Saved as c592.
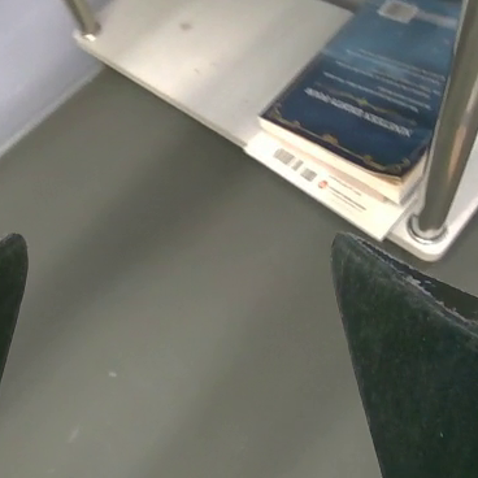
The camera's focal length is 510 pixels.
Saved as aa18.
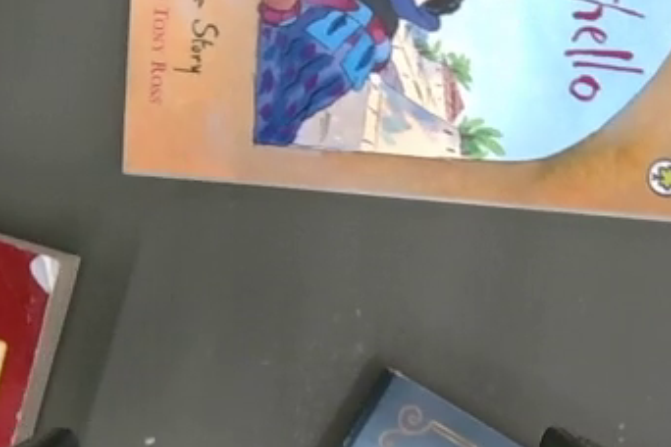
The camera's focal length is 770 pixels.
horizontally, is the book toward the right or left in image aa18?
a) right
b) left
a
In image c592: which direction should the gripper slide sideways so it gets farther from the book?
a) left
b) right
a
